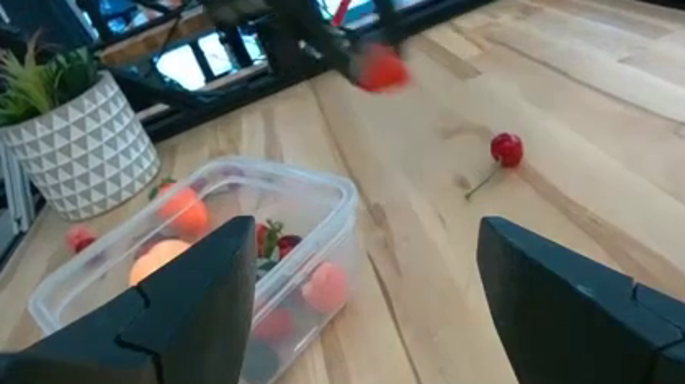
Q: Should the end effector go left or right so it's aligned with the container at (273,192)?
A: Left
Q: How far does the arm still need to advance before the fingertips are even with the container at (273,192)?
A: Approx. 11.9 in
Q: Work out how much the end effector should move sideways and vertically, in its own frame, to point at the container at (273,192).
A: 2.3 in to the left / 5.0 in down
